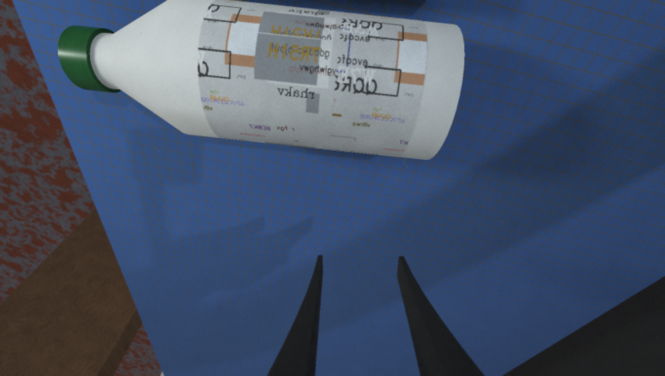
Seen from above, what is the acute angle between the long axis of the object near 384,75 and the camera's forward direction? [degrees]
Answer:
90
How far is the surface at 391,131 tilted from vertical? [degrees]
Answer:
80
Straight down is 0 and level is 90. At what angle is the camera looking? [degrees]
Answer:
40
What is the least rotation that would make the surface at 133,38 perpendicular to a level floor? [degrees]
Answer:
38
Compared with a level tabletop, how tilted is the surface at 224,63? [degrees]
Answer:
28
